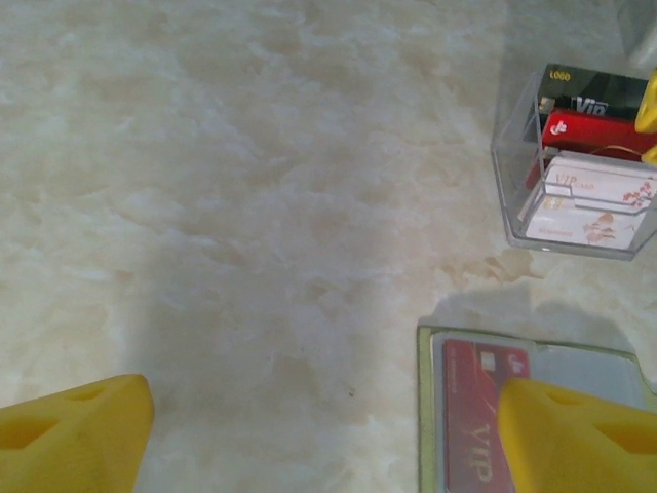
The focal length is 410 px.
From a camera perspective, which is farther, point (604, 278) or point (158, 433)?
point (604, 278)

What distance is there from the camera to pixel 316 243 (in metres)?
0.281

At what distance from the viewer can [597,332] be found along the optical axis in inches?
11.15

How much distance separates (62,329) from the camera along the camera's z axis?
231mm

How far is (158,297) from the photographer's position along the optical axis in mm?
248

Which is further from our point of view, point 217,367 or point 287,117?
point 287,117

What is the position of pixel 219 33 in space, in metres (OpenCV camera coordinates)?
(-0.092, -0.195, 0.360)

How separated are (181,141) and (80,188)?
0.252 ft

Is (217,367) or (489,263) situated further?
(489,263)

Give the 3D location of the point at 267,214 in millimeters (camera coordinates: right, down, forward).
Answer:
(-38, -25, 285)

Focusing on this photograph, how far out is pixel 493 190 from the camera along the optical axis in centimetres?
32.6

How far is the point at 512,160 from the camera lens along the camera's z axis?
1.046 ft

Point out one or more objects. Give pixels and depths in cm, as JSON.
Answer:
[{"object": "red credit card", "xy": [471, 412], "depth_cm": 23.6}]

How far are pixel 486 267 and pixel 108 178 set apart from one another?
0.276 metres

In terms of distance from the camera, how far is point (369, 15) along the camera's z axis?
403 mm

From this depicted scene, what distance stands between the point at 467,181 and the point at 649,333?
0.559ft

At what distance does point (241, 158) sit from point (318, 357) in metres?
0.157

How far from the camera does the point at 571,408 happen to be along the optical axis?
75mm
